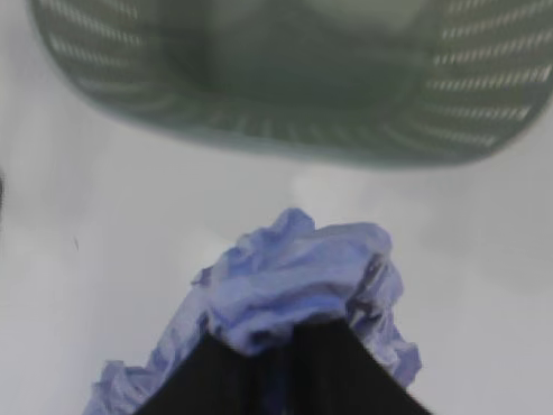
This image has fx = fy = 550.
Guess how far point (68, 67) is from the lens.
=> Approx. 0.152 meters
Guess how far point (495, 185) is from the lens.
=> Approx. 0.246 meters
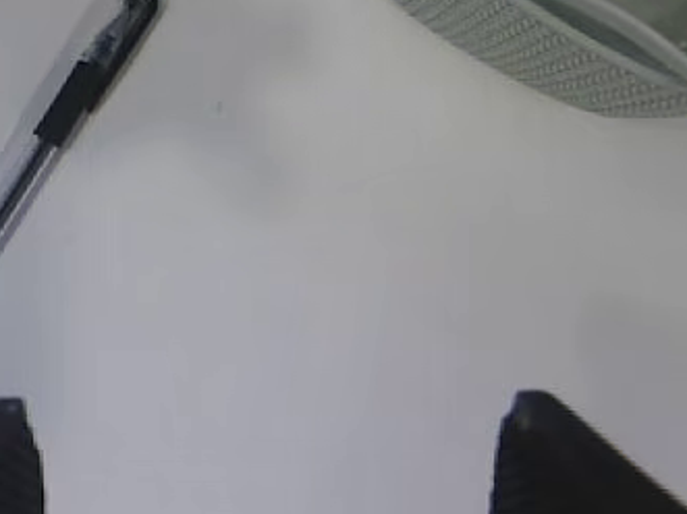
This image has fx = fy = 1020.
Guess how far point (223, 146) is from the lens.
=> Approx. 0.354 meters
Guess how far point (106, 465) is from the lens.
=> Approx. 0.334 meters
